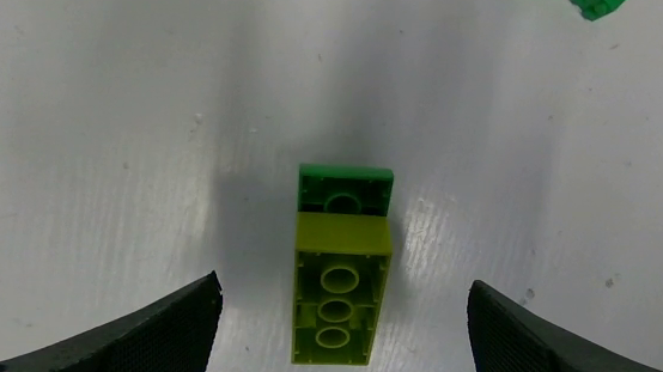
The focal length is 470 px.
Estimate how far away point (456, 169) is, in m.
0.20
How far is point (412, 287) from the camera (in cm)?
20.6
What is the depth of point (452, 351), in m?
0.21
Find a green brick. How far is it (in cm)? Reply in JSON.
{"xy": [344, 251], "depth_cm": 14.9}
